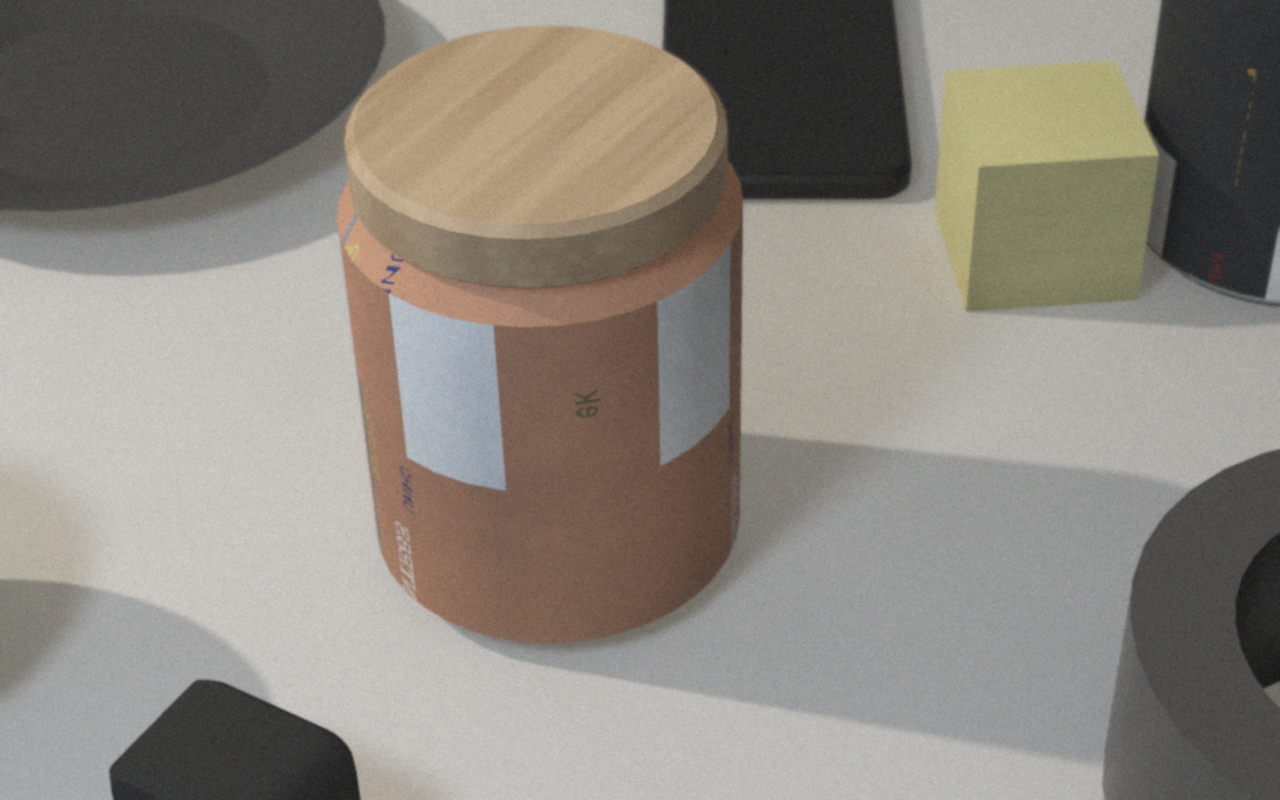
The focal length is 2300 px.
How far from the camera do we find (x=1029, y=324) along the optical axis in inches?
22.75

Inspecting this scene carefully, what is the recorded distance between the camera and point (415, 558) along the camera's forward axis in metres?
0.488

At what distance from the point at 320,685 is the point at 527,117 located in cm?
13.0

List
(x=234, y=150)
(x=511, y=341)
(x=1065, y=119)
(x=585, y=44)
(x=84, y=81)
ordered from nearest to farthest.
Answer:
(x=511, y=341) < (x=585, y=44) < (x=1065, y=119) < (x=234, y=150) < (x=84, y=81)

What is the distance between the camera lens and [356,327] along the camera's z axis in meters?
0.465

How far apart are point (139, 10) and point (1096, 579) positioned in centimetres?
35.4

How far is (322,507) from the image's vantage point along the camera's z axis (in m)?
0.530

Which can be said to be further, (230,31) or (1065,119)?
(230,31)

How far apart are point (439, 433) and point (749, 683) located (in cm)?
8.7

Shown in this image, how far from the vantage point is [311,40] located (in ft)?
2.198

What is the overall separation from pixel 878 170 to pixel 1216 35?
4.20 inches

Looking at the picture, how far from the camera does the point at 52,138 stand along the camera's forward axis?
0.645 meters

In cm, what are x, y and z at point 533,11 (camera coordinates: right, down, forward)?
(-3.2, -11.9, 70.2)

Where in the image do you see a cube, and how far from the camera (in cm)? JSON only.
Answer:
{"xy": [1044, 185], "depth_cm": 55.9}

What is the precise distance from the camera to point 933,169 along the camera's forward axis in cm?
63.2

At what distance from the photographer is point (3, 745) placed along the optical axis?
18.74 inches

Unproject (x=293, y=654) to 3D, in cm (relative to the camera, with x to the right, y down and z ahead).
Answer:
(-7.5, 5.5, 49.4)

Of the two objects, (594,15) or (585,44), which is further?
(594,15)
